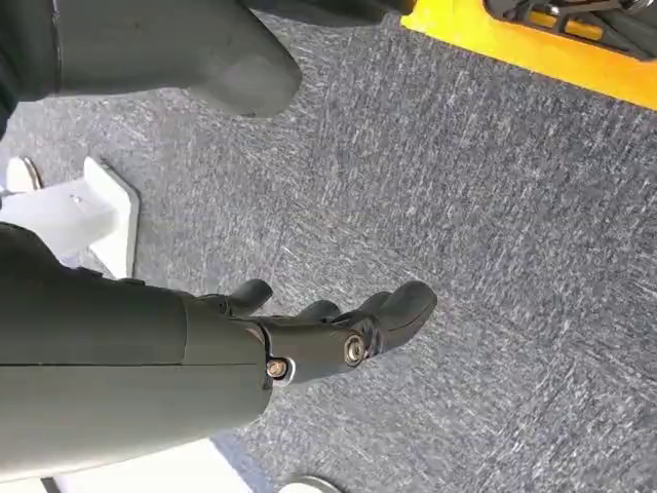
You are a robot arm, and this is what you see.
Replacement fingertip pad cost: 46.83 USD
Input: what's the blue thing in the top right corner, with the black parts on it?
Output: It's orange-yellow rather than blue, and I can't tell exactly what it is.
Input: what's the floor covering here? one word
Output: Carpet
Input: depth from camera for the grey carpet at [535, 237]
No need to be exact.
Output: 534 mm
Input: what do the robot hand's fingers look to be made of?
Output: They look like dark plastic or rubber with metal pins at the joints.
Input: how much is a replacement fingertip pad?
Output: 46.83 USD
